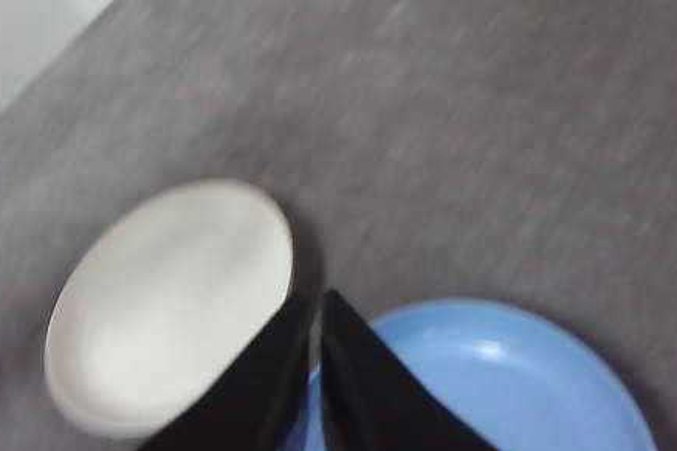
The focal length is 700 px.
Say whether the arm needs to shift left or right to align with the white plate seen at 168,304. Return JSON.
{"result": "left"}
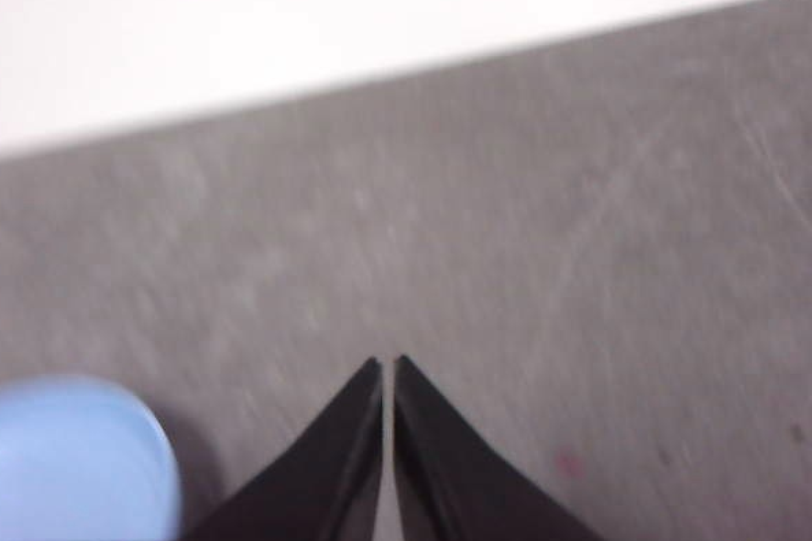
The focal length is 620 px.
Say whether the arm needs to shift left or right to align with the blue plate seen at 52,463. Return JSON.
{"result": "left"}
